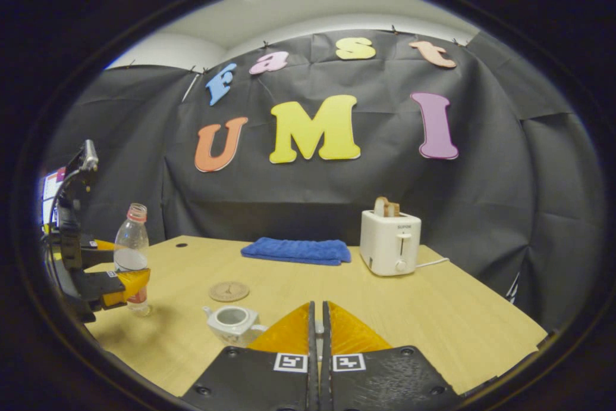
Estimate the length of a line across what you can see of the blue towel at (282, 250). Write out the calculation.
Actual span ≈ 36.7 cm
Endpoints: (241, 249), (349, 253)
Span in the image = sqrt((349 - 241)^2 + (253 - 249)^2) = 108 px
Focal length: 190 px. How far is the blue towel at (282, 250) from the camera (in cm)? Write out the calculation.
Distance = focal length * actual span / span in the image = 190 * 36.7 / 108 = 64.6 cm
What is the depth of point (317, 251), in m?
0.632
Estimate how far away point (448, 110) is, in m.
0.473
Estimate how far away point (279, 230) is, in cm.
75.9
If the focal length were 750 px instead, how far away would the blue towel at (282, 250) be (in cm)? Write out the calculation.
Distance = focal length * actual span / span in the image = 750 * 36.7 / 108 = 254.9 cm
